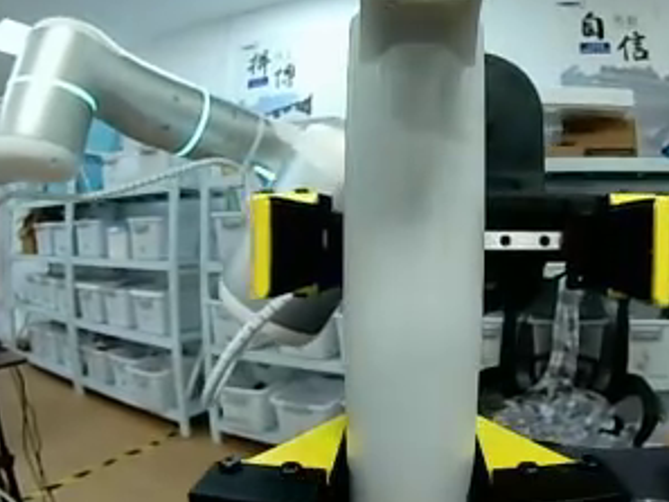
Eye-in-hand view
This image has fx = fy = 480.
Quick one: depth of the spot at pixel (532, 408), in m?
1.371 m
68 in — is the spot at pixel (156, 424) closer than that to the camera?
no
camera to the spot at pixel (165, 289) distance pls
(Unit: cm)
263.0 cm
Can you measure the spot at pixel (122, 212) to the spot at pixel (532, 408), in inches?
111.6 in
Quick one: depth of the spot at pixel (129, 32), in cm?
319.7 cm
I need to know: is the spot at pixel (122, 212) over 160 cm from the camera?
yes
